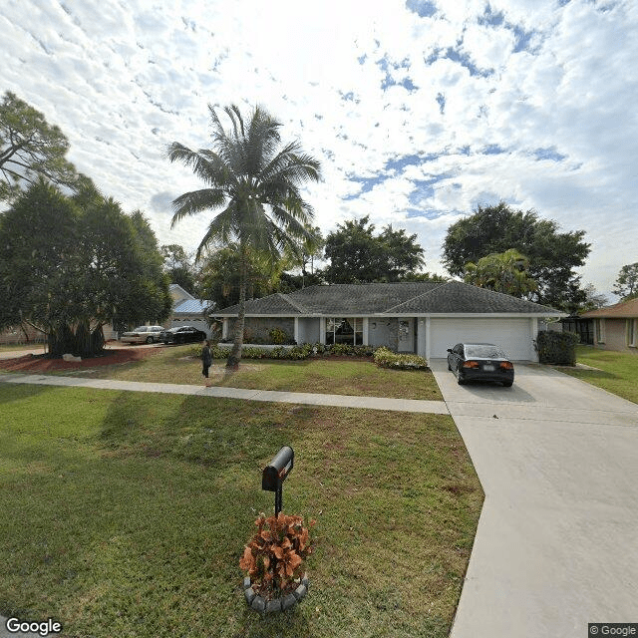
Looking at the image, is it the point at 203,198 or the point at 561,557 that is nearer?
the point at 561,557

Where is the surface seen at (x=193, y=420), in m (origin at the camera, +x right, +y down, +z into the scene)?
(-2.99, 2.42, 8.05)

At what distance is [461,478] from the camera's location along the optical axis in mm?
5168

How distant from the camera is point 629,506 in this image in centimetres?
434

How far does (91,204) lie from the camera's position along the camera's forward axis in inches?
736

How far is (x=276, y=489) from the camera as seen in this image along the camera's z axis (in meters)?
2.93

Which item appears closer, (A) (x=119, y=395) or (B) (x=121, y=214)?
(A) (x=119, y=395)

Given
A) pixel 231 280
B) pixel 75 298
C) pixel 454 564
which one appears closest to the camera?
pixel 454 564

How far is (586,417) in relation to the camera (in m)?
8.11

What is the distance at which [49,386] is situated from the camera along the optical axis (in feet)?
40.1

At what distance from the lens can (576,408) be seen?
885 cm

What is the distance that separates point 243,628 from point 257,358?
1592 centimetres

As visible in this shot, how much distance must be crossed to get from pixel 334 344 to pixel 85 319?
13671 millimetres

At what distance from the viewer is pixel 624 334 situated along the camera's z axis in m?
24.3

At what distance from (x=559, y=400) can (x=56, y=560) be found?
11425mm

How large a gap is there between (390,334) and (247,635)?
19020 mm

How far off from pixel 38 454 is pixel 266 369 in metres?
9.26

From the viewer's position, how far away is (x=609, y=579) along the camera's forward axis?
310 centimetres

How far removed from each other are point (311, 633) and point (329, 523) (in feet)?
4.69

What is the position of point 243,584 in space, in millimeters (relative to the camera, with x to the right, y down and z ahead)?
(-678, 2393, 3033)

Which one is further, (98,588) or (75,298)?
(75,298)

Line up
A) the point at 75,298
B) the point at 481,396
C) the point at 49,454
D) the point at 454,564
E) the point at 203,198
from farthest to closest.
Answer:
the point at 75,298
the point at 203,198
the point at 481,396
the point at 49,454
the point at 454,564

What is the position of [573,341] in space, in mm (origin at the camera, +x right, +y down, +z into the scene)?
(12070, 1063, 15961)
